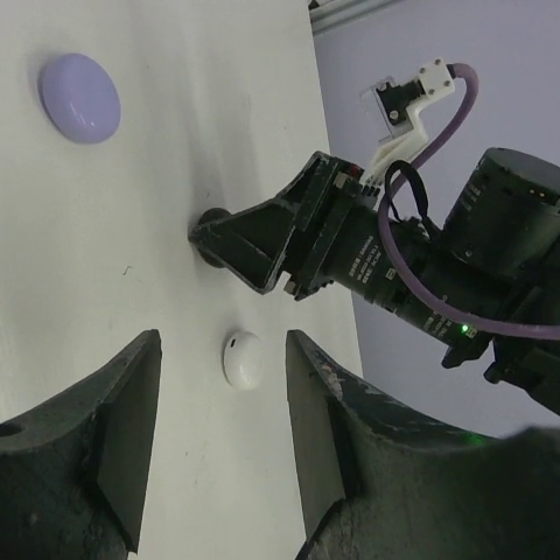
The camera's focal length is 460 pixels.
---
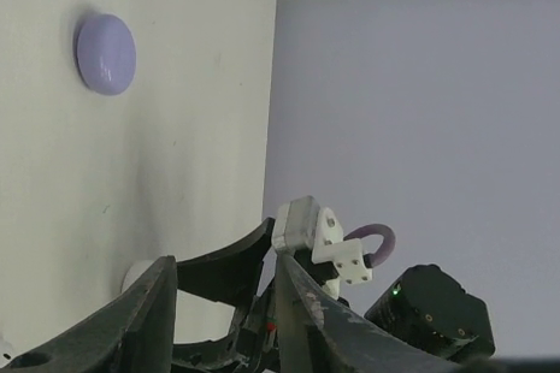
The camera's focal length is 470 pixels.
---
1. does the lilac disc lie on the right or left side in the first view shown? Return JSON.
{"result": "left"}
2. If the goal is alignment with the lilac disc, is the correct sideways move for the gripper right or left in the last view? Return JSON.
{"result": "left"}
